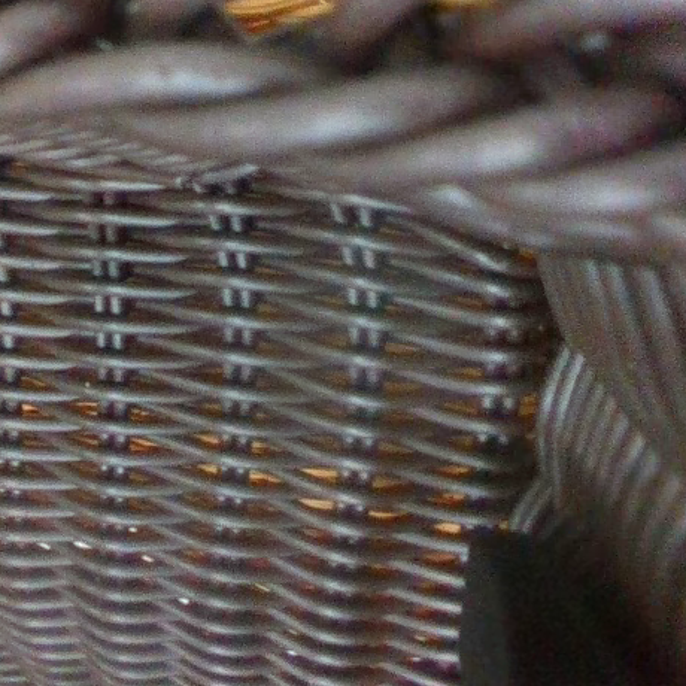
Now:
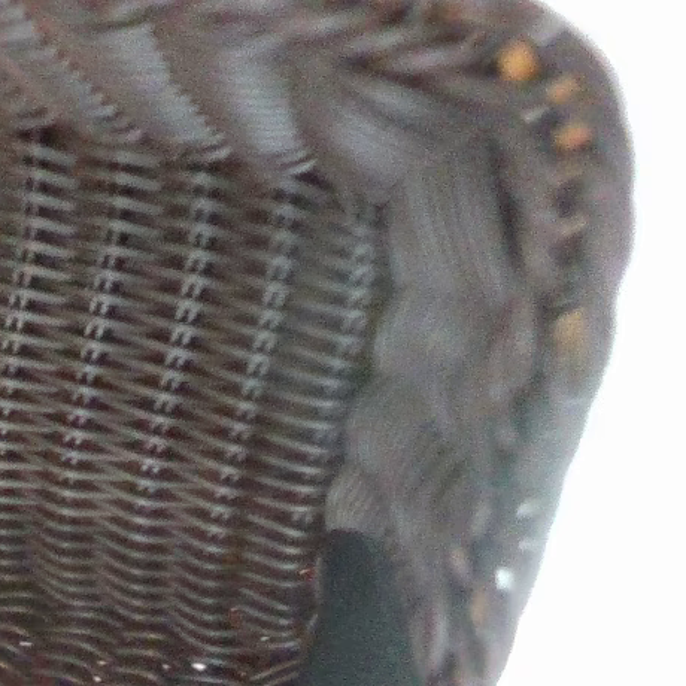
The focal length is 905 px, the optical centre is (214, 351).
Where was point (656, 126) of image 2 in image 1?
out of view
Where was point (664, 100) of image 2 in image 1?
out of view
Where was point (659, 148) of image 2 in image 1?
out of view
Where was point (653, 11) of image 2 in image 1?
out of view
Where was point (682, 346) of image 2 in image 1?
out of view
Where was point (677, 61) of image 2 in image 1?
out of view
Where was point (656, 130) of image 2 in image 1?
out of view
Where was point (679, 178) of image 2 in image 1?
out of view
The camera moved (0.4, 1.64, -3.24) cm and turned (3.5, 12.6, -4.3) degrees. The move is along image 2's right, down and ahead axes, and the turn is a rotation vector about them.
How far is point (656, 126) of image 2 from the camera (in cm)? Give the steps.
Match in image 1: out of view, so can't triangulate
Estimated depth: about 24.1 cm
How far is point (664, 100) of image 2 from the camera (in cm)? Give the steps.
Match in image 1: out of view, so can't triangulate
Estimated depth: about 23.9 cm
